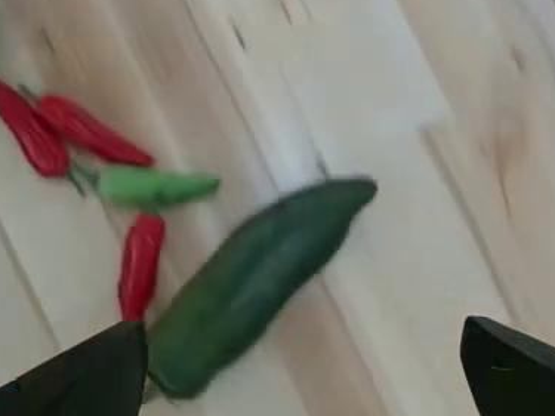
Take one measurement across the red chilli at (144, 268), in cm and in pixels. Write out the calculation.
Physical size ≈ 1.6 cm
Edge pixels: (121, 264), (158, 271)
Size in pixels = √((158 − 121)² + (271 − 264)²) = 38 px
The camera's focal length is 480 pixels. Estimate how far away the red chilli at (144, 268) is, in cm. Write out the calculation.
Depth = focal length × physical size ÷ size in pixels = 480 × 1.6 ÷ 38 = 20.2 cm
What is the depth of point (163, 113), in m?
0.23
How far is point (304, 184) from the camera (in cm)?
23.2
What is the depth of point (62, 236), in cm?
22.1
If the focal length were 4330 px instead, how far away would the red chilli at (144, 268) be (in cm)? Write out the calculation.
Depth = focal length × physical size ÷ size in pixels = 4330 × 1.6 ÷ 38 = 182.3 cm
